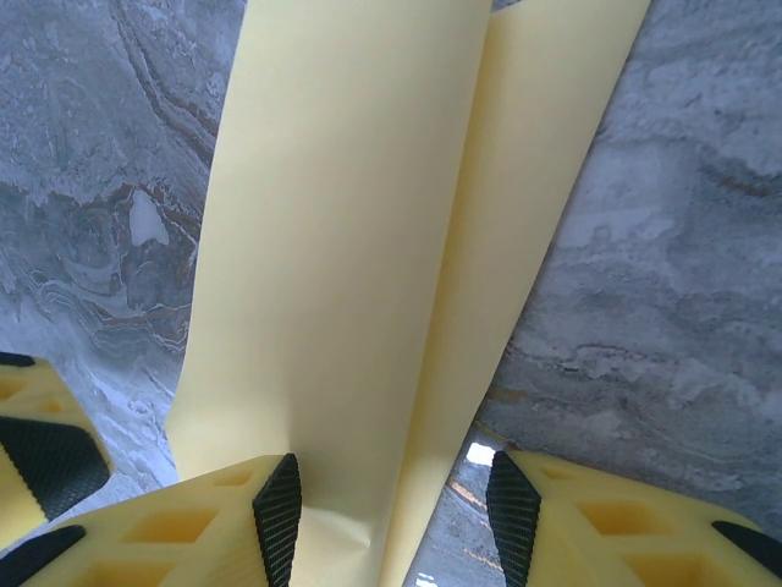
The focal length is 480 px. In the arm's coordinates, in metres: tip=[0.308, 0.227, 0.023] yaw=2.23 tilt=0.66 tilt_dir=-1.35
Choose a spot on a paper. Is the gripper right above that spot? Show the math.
Paper: pixel (348, 104)
Where the gripper would land: (423, 454)
Offset right in the image ≈ -0.015 m
Offset up in the image ≈ 0.071 m
Image right, in the arm's axes = (cos(yaw), sin(yaw)) = (cos(2.23), sin(2.23)) = (-0.612, 0.790)
Image up, in the arm's axes = (-sin(yaw), cos(yaw)) = (-0.790, -0.612)
Move = offset right × image right + offset up × image up = -0.015 × (-0.612, 0.790) + 0.071 × (-0.790, -0.612) = (-0.047, -0.055) m
New position = tip + move = (0.308, 0.227) + (-0.047, -0.055) = (0.261, 0.172) m
Distance to move = √((-0.047)² + (-0.055)²) = 0.072 m
Lined up (within 0.02 m)? 0.072 ≥ 0.02, so no
